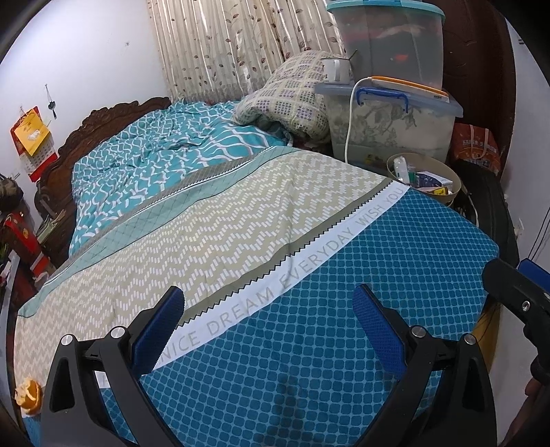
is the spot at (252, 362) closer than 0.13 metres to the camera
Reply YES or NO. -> NO.
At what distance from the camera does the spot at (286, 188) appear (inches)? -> 17.1 inches.
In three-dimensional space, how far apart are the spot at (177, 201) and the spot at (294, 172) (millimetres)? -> 303 millimetres.
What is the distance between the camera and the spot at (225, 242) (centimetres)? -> 35.4 centimetres.
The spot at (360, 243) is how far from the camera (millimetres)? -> 287 millimetres.
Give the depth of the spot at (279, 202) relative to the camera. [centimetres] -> 40.0 centimetres.
